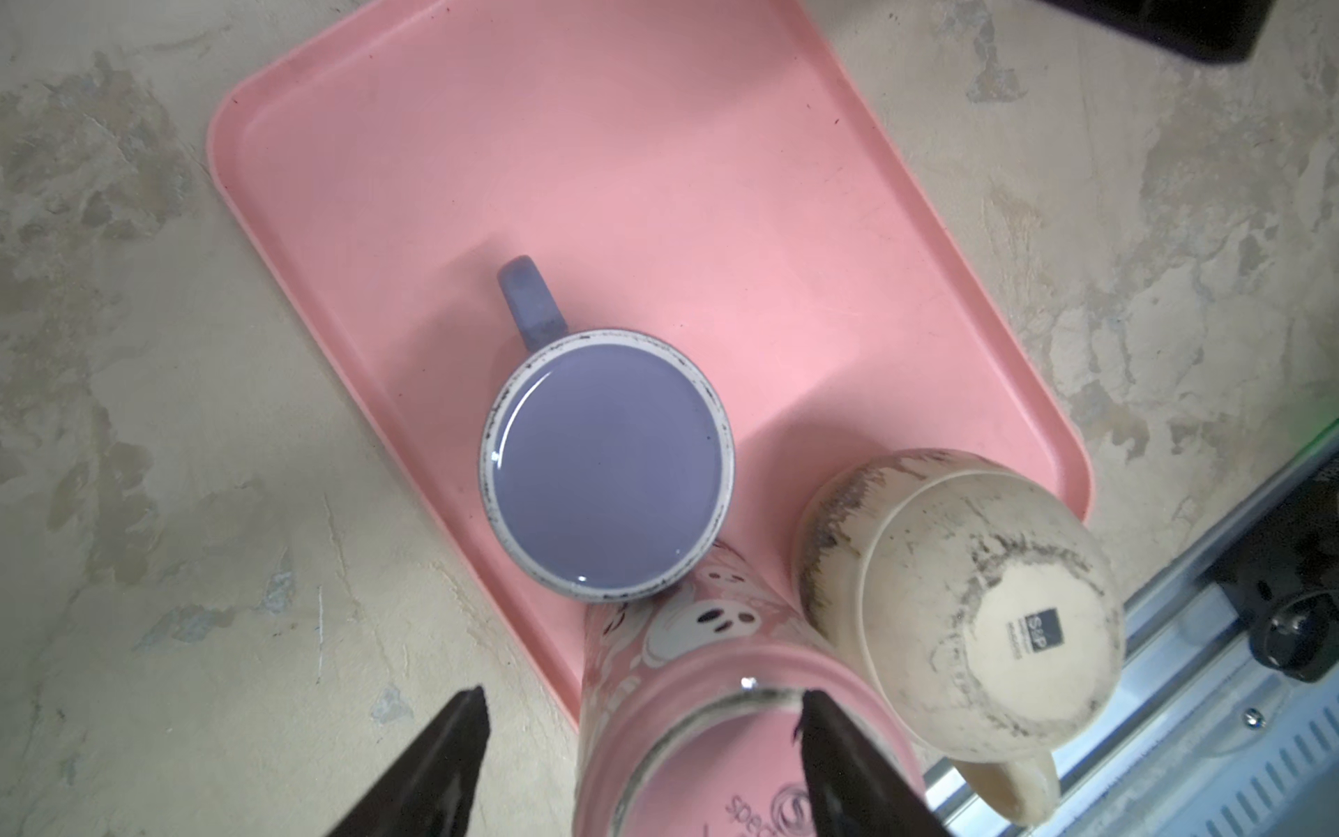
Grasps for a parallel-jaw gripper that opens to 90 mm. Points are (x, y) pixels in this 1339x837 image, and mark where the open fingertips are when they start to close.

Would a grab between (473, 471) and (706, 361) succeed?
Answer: Yes

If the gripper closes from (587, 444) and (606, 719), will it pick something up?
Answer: No

